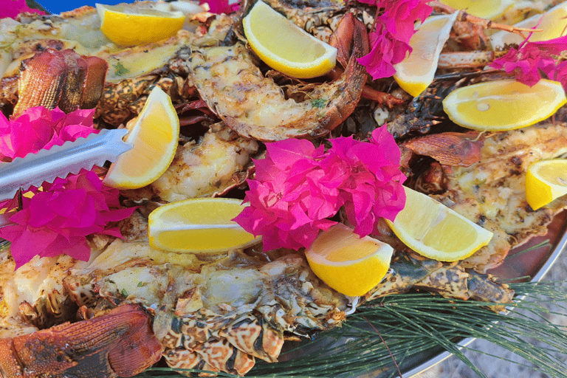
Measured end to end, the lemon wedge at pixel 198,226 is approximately 7.2 cm.
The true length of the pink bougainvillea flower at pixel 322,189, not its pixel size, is 9.8 cm.
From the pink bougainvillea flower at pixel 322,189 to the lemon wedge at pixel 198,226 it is 8.8 cm.
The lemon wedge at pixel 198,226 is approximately 3.6 cm in width.
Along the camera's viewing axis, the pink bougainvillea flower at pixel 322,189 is 26.1 cm out.
